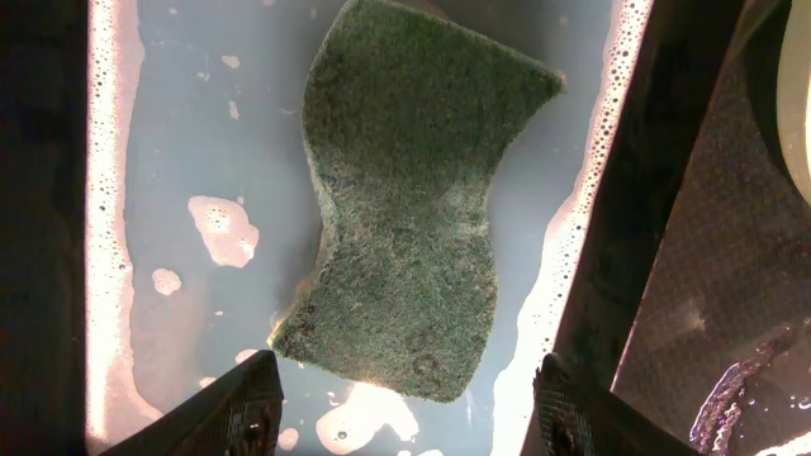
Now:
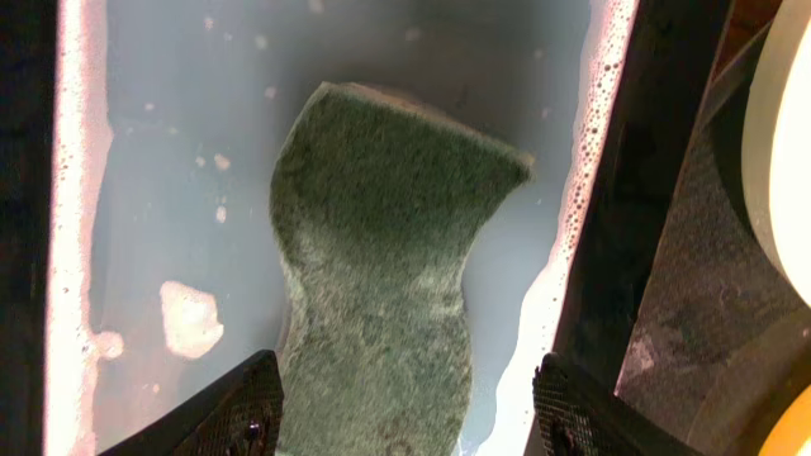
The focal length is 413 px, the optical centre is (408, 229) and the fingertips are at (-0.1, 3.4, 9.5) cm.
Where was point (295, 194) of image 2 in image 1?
[328, 106]
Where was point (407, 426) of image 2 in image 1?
[433, 341]
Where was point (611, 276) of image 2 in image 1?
[639, 196]
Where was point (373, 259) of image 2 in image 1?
[404, 171]
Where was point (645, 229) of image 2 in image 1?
[676, 146]
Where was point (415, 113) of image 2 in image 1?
[448, 21]
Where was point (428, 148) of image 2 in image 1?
[461, 58]
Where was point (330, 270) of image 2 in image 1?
[360, 185]
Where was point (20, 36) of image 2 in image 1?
out of view
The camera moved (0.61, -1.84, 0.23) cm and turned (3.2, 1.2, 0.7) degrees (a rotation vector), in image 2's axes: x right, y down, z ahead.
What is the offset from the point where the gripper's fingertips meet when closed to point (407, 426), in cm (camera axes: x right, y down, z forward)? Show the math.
Match in image 1: (433, 341)
Lens distortion: small
Without the rotation = (433, 341) rotated by (-3.2, -1.2, -0.7) degrees = (426, 366)
Disparity in y = 366 - 426 = -60 px
Pixels from centre = 366 - 229 = 137 px
Depth = (focal length * move down - pixels from centre * move ahead) / disparity = (413 * (-1.84) - 137 * 0.23) / (-60) = (-759.92 - 31.51) / (-60) = -791.43 / (-60) = 13.2 cm
Right of the camera = (x - centre x) * depth / focal length = (407 - 408) * 13.2 / 413 = 0.0 cm
Down from the camera = (y - centre y) * depth / focal length = (426 - 229) * 13.2 / 413 = 6.3 cm
Offset = (right, down, depth) - fingertips = (0.0, 6.3, 13.2) - (-0.1, 3.4, 9.5) = (0.1, 2.9, 3.7) cm
Between the fingers? no
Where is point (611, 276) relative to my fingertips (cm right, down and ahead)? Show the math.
Match in image 1: (639, 196)
Lens distortion: small
Without the rotation = (639, 196) rotated by (-3.2, -1.2, -0.7) degrees = (627, 217)
Disparity in y = 217 - 276 = -59 px
Pixels from centre = 217 - 229 = -12 px
Depth = (focal length * move down - pixels from centre * move ahead) / disparity = (413 * (-1.84) - (-12) * 0.23) / (-59) = (-759.92 - (-2.76)) / (-59) = -757.16 / (-59) = 12.8 cm
Right of the camera = (x - centre x) * depth / focal length = (611 - 408) * 12.8 / 413 = 6.3 cm
Down from the camera = (y - centre y) * depth / focal length = (276 - 229) * 12.8 / 413 = 1.5 cm
Offset = (right, down, depth) - fingertips = (6.3, 1.5, 12.8) - (-0.1, 3.4, 9.5) = (6.4, -1.9, 3.3) cm
Between the fingers? no
